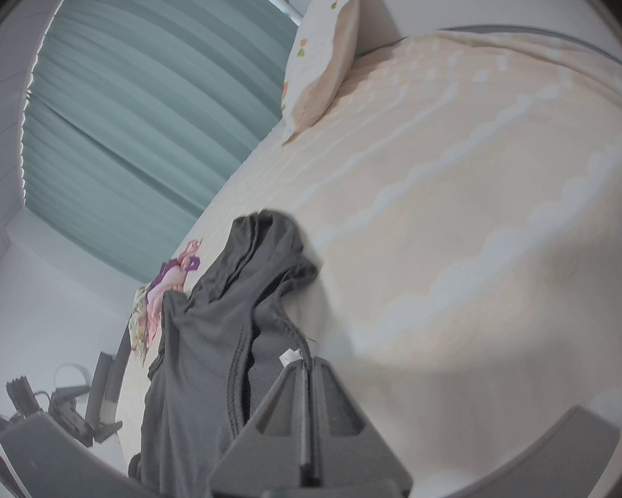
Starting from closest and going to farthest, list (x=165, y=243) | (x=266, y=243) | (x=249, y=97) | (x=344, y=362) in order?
(x=344, y=362)
(x=266, y=243)
(x=249, y=97)
(x=165, y=243)

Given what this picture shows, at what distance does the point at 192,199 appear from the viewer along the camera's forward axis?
4.938 ft

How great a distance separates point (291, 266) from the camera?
130 millimetres

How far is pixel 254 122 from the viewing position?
3.883ft

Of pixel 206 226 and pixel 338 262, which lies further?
pixel 206 226

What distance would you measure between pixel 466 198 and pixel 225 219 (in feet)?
1.589

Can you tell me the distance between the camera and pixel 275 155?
1.447 feet

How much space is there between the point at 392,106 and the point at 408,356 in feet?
0.853

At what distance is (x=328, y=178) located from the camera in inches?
7.87

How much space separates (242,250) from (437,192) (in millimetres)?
192

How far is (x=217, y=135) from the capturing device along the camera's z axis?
1.191m

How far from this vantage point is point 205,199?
1.529m

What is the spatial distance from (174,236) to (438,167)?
2.224 metres

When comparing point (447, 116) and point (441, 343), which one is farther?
point (447, 116)

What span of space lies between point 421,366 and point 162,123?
1759 mm

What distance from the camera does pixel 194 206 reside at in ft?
5.098

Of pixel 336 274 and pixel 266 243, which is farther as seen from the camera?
pixel 266 243

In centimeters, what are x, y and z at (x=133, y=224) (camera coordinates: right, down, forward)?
(-185.1, -28.8, 155.6)

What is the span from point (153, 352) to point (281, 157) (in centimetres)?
63.2

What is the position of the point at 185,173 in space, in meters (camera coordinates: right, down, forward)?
(-1.001, -0.624, 1.336)

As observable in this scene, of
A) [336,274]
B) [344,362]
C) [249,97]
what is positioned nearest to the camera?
[344,362]

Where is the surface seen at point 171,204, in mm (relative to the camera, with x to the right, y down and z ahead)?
(-1256, -423, 1498)

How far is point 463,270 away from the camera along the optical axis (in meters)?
0.072
